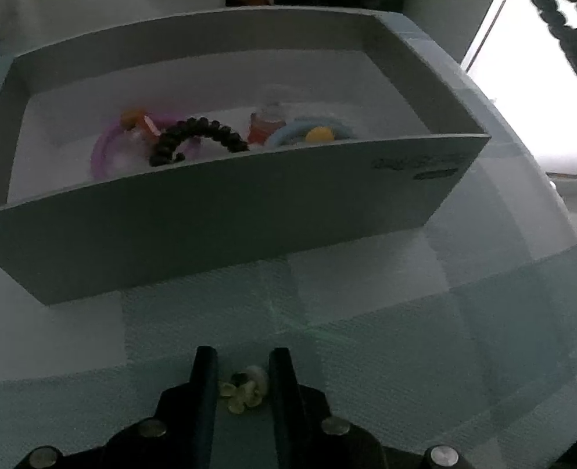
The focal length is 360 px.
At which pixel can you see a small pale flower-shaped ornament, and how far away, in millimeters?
(244, 389), 111 millimeters

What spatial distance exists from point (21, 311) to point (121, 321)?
46 mm

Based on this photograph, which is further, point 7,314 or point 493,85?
point 493,85

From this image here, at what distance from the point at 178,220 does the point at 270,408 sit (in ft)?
0.236

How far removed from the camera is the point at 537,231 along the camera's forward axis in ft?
0.614

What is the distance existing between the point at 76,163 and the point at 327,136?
0.122 meters

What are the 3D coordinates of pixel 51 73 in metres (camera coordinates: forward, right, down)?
(0.126, -0.104, -0.078)

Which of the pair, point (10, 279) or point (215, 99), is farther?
point (215, 99)

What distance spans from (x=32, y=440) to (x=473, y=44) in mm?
537

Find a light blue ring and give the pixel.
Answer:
[300,129]

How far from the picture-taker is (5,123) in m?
0.102

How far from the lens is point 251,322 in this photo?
0.132 m

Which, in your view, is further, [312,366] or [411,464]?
[312,366]

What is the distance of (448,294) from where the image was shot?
0.501 ft

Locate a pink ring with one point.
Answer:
[104, 150]

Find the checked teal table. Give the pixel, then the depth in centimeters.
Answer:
(503,318), 15.2 centimeters

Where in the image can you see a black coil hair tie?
(197, 138)

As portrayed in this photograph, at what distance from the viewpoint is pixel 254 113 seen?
0.184m

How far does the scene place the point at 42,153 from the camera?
0.464ft

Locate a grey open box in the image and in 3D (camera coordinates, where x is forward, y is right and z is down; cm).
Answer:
(217, 219), at (11.1, -2.2, -0.5)

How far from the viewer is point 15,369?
102 millimetres

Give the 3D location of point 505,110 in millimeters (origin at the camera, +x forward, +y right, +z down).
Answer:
(502, 372, -216)

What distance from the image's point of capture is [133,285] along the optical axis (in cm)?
12.9
